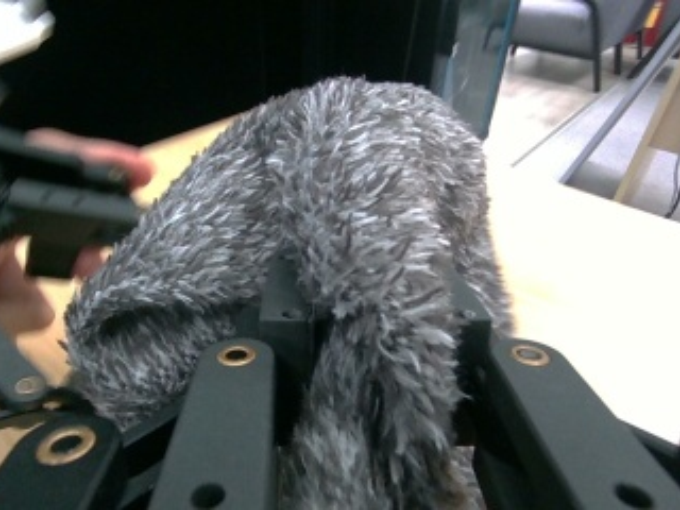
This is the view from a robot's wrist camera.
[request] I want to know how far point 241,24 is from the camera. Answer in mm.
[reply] 1215 mm
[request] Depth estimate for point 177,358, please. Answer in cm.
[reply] 9.1 cm
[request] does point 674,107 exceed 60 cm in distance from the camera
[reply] yes
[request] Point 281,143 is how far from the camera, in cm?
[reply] 9.6 cm
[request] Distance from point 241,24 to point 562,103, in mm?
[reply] 2031 mm
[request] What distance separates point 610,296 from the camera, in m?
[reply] 0.356 m
